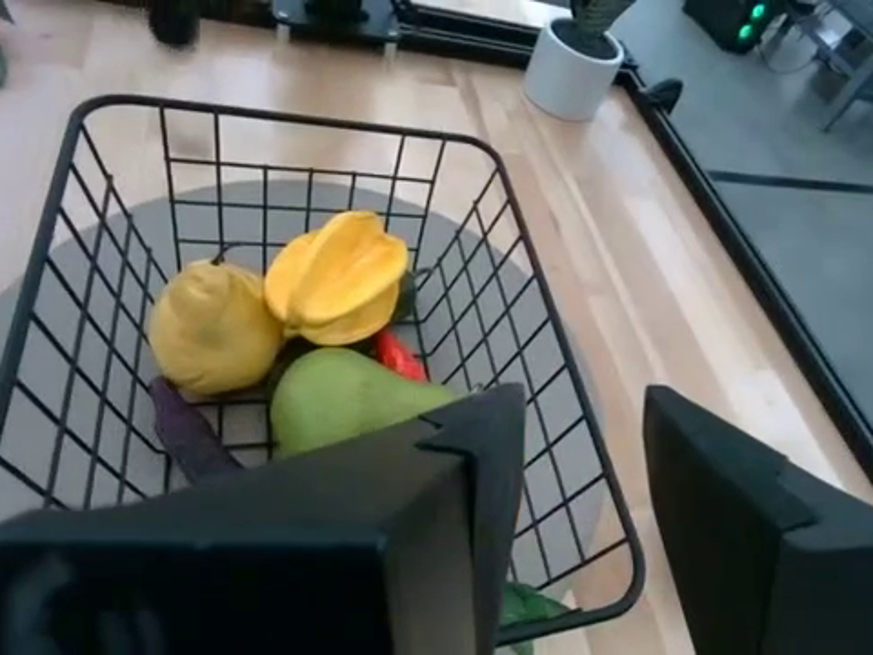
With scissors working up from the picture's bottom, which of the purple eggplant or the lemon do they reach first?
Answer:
the purple eggplant
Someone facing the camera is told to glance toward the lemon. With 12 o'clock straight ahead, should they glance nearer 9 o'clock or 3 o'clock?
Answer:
3 o'clock
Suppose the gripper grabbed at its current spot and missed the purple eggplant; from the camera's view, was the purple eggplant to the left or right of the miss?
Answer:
left
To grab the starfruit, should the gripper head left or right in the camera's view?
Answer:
left
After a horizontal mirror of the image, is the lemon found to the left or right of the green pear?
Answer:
right
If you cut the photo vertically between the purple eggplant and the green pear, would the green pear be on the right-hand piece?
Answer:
yes
